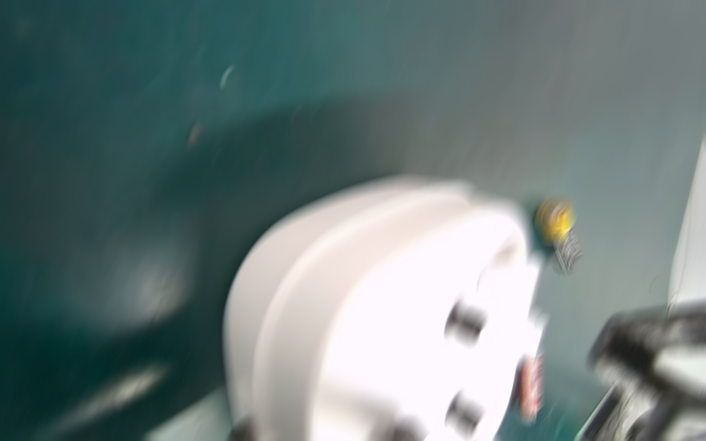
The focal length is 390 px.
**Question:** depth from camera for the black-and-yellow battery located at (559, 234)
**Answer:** 8.6 inches

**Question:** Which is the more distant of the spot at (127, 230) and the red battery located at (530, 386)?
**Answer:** The red battery located at (530, 386)

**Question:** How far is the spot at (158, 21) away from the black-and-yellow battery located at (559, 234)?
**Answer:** 8.4 inches

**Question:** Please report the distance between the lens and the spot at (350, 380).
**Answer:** 3.2 inches

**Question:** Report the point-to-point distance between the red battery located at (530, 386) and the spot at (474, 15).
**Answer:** 7.7 inches

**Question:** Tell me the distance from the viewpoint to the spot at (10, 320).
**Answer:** 2.5 inches

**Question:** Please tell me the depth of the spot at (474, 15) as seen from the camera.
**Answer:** 5.5 inches

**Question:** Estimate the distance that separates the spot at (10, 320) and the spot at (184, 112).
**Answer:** 1.9 inches

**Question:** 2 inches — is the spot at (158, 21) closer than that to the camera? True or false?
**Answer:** False

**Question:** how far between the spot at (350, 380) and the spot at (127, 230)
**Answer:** 2.1 inches

